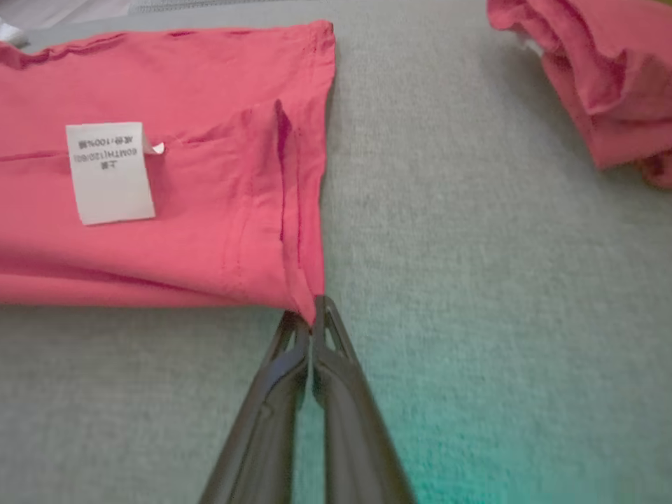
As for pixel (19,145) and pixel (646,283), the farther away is pixel (19,145).
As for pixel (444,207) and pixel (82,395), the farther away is pixel (444,207).
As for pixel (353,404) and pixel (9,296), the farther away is pixel (9,296).
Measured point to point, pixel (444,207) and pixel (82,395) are 14.7 cm apart.
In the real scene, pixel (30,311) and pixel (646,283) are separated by 22.3 cm, point to point.
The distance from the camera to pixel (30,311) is 11.6 cm.
